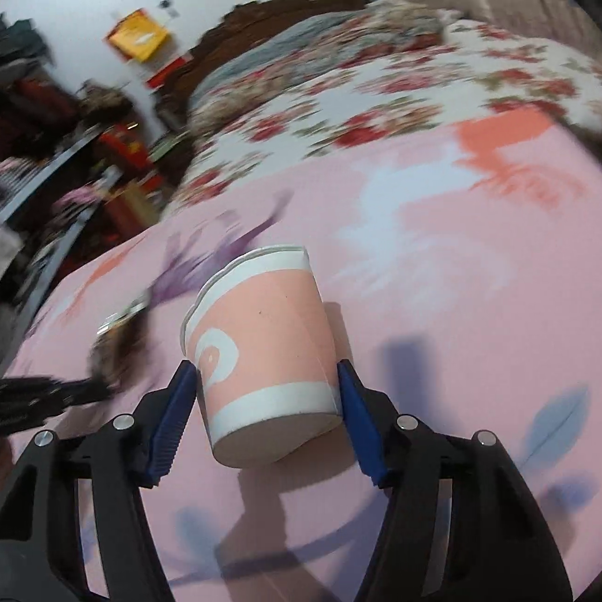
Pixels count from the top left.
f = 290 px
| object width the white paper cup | 2.2 inches. |
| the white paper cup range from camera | 4.1 inches. |
